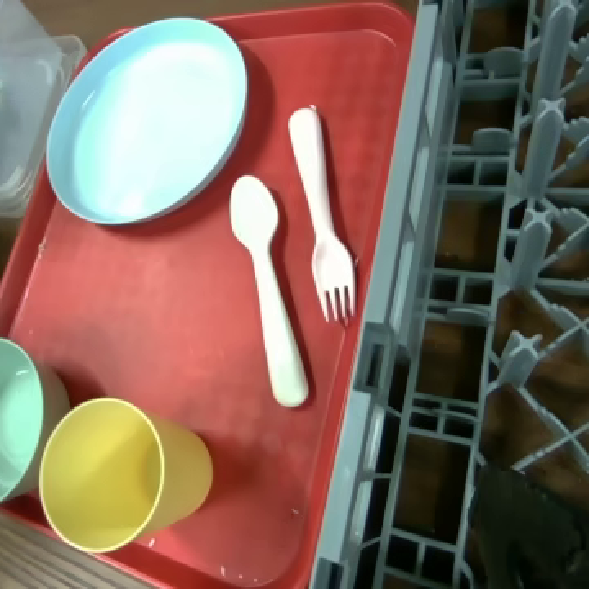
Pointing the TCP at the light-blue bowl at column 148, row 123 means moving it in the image up.
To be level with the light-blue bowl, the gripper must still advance 38.5 centimetres.
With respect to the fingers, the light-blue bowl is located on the left.
